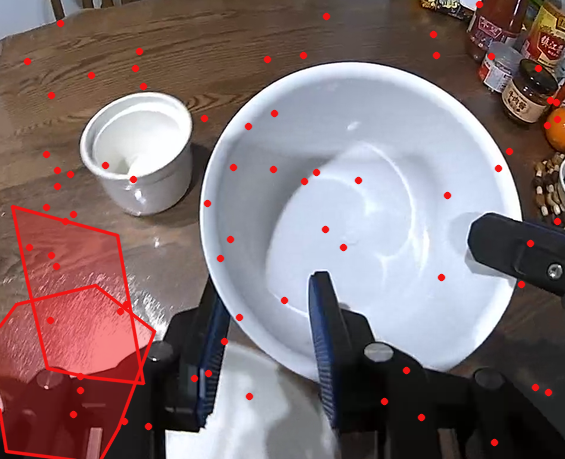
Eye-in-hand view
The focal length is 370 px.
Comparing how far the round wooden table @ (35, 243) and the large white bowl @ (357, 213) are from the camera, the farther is the round wooden table.
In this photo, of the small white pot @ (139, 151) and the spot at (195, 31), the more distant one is the spot at (195, 31).
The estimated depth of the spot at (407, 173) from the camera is one hundred fifty-nine millimetres.
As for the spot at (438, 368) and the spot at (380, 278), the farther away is the spot at (380, 278).
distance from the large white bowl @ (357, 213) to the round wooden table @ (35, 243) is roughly two hundred sixty millimetres
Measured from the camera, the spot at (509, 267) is one hundred six millimetres away.
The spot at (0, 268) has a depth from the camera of two hundred forty-one millimetres.
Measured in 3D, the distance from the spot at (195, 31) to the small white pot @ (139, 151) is two hundred thirty-one millimetres.
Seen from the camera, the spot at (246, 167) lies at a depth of one hundred thirty millimetres.
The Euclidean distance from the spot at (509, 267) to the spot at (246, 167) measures one hundred millimetres.
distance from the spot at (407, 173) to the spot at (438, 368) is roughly eighty-nine millimetres
